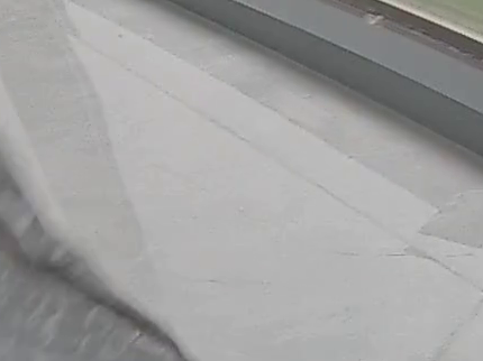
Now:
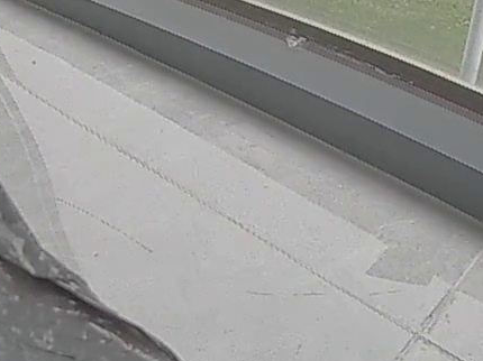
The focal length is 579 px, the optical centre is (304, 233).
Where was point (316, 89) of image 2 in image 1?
[394, 65]
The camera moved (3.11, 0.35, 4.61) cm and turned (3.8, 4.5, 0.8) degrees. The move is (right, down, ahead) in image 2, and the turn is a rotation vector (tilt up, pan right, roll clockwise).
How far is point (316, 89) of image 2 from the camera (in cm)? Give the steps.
In image 1: (394, 65)
Lens distortion: too large to triangulate
Depth by eye ≈ 51.0 cm
